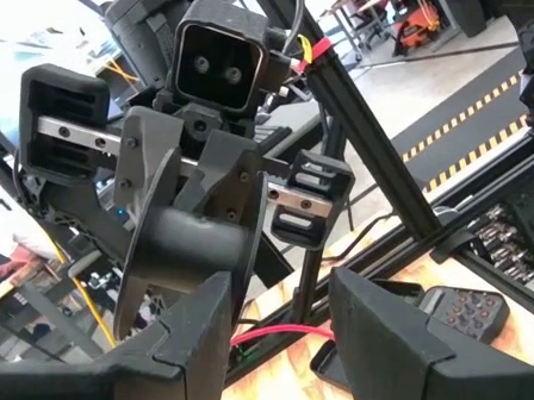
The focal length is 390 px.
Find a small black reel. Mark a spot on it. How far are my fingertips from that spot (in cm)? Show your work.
Where the fingertips would meet: at (286, 285), depth ≈ 11.0 cm
Small black reel: at (188, 245), depth ≈ 12.1 cm
Forward = object depth − fingertip depth = 12.1 − 11.0 = 1.1 cm
Right of the fingertips ≈ -3.0 cm
Down from the fingertips ≈ -1.0 cm
Straight-line distance = √(forward² + right² + down²) = √(1.1² + (-3.0)² + (-1.0)²) = 3.3 cm
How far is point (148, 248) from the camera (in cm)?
11.9
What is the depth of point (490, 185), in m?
0.546
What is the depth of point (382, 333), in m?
0.074
